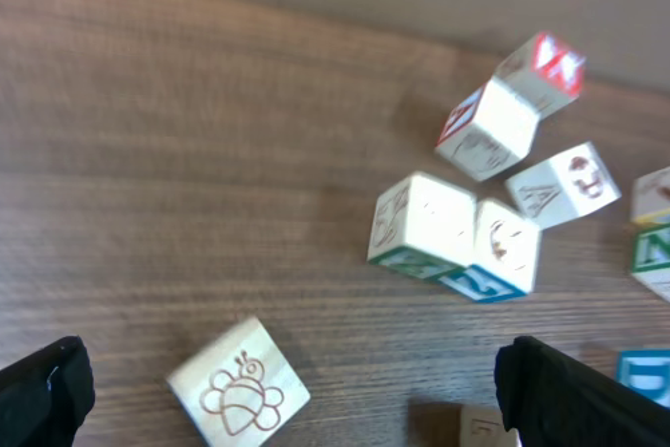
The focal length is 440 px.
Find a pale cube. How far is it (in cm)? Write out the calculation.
Pixel: (543, 67)
Edges: (520, 48), (574, 98)
Size in pixels = √((574 - 520)² + (98 - 48)²) = 74 px
Actual size ≈ 4.0 cm
Distance from the camera = focal length × actual size / size in pixels = 440 × 4.0 / 74 = 23.8 cm
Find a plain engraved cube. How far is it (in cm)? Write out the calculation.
Pixel: (490, 126)
Edges: (460, 169), (518, 96)
Size in pixels = √((518 - 460)² + (169 - 96)²) = 93 px
Actual size ≈ 4.4 cm
Distance from the camera = focal length × actual size / size in pixels = 440 × 4.4 / 93 = 20.8 cm
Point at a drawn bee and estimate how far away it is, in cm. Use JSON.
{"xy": [237, 399], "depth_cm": 12.8}
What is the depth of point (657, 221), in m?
0.246
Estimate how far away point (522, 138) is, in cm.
20.4
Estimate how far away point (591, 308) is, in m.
0.226
